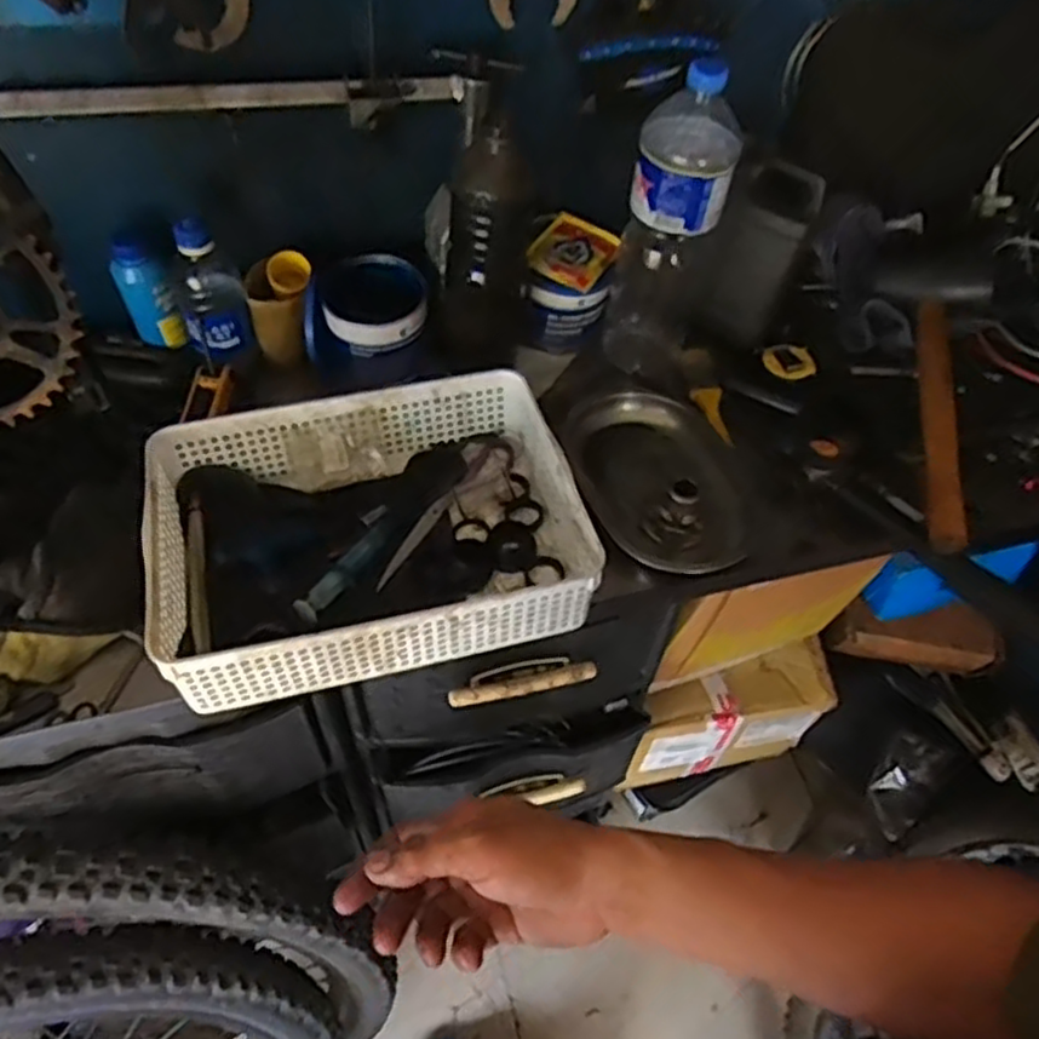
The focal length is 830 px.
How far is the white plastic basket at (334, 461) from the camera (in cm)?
69.4
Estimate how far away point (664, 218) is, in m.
0.76
